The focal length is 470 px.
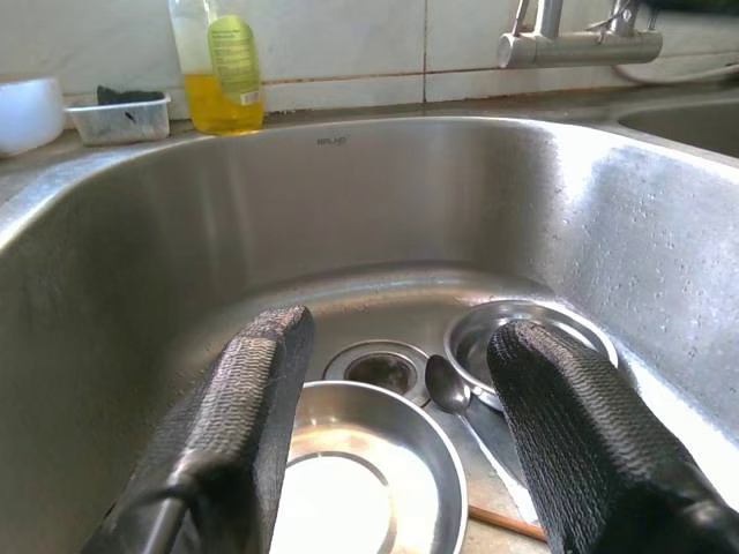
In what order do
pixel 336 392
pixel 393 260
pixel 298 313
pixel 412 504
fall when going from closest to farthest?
pixel 298 313 → pixel 412 504 → pixel 336 392 → pixel 393 260

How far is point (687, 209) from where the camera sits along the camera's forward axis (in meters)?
0.336

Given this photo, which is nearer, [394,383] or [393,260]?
[394,383]

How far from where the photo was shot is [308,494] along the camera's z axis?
335 millimetres

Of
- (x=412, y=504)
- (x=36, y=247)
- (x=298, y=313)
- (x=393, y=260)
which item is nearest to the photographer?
(x=298, y=313)

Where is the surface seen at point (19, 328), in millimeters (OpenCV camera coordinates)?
(-168, 24, 225)

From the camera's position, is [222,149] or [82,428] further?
[222,149]

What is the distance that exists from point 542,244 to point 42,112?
460 millimetres

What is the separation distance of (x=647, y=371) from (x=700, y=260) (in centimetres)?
10.8

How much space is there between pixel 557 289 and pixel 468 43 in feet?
0.936

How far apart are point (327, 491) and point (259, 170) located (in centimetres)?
29.7

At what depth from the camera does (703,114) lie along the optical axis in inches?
20.19

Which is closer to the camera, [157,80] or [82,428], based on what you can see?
[82,428]

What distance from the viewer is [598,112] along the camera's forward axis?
0.480 m

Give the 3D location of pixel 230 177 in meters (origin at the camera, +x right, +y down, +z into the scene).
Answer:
(-0.135, -0.096, 0.449)

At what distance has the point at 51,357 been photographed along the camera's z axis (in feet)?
0.807

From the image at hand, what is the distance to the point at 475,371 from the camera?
412 mm

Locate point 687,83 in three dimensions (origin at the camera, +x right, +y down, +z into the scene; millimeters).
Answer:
(400, -246, 589)

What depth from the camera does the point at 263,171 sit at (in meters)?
0.463

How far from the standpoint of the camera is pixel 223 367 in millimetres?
69

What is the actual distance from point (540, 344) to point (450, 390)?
0.322 metres

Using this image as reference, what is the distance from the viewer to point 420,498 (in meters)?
0.330

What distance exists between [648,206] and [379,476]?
0.966 ft
